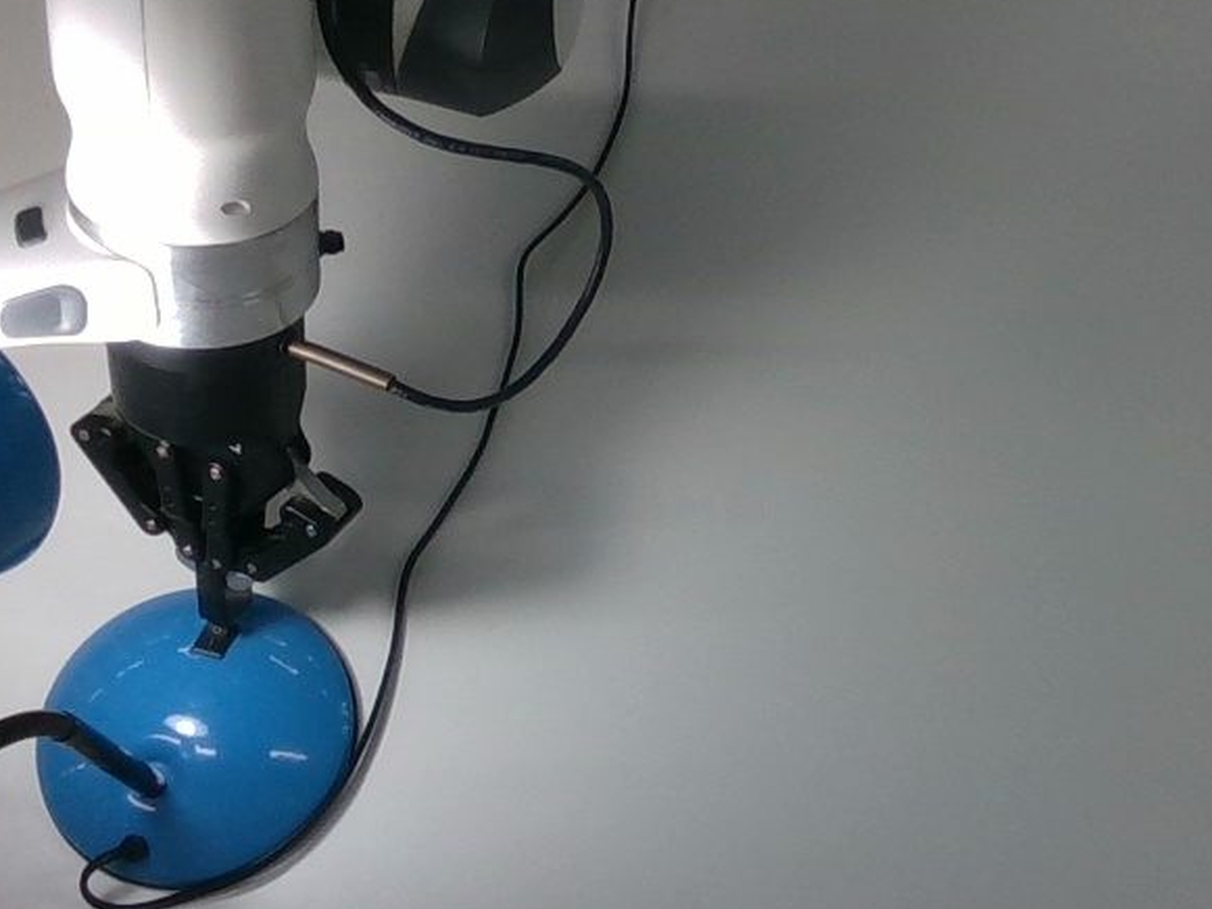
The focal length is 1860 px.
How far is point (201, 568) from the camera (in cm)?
80.5
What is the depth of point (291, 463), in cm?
75.5
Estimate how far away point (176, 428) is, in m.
0.712
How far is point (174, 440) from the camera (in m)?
0.717
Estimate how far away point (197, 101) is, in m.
0.610
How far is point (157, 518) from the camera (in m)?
0.794
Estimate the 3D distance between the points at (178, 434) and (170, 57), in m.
0.170
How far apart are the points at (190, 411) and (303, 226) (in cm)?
8.9
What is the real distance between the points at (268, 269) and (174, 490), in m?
0.143
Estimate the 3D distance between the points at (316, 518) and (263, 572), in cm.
4.7
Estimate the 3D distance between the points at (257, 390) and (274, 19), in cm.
16.0
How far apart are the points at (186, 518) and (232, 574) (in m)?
0.039
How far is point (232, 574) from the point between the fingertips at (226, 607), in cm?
3.6
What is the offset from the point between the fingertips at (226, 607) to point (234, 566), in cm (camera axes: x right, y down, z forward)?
1.5, -2.0, -3.9
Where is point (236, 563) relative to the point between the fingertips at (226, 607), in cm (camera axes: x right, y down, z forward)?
1.6, -2.1, -3.9
